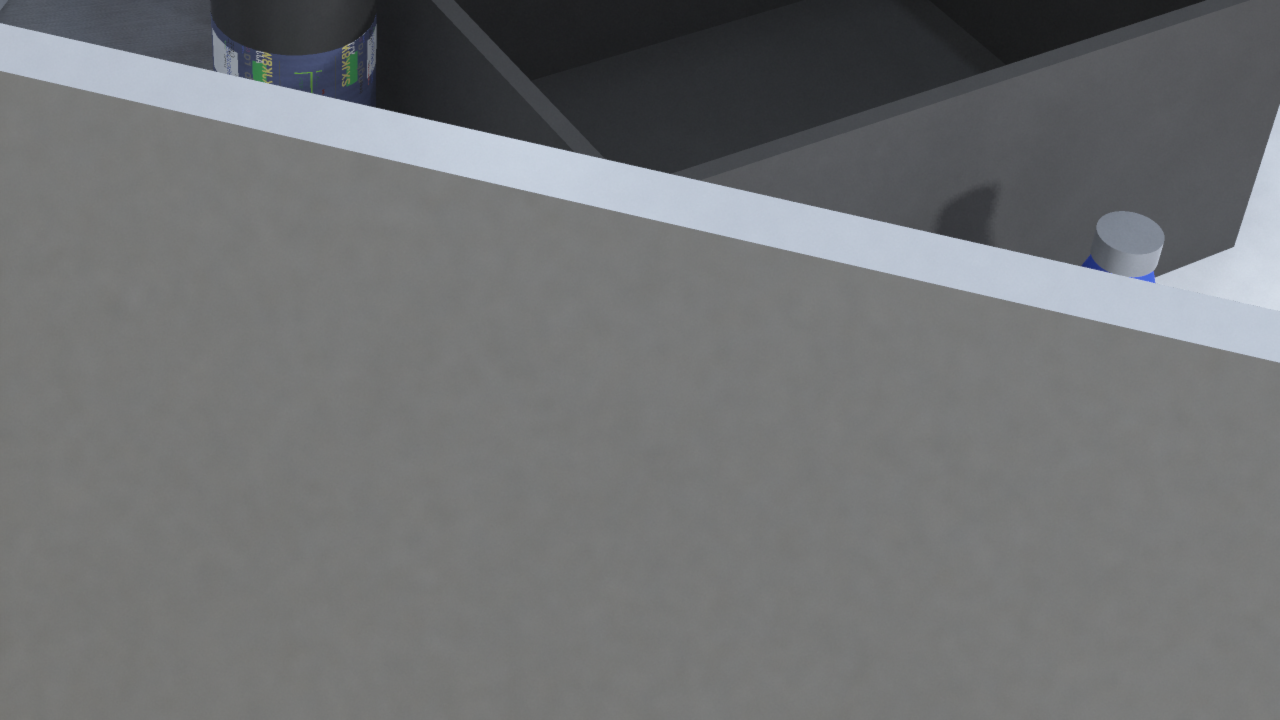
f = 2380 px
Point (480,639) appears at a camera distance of 73 cm.
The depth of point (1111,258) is 104 cm.
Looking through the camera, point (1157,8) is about 125 cm away.
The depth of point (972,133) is 108 cm.
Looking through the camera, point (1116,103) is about 113 cm away.
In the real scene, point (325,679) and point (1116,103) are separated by 54 cm, point to point.
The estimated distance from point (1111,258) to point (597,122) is 36 cm.
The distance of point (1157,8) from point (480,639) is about 67 cm.
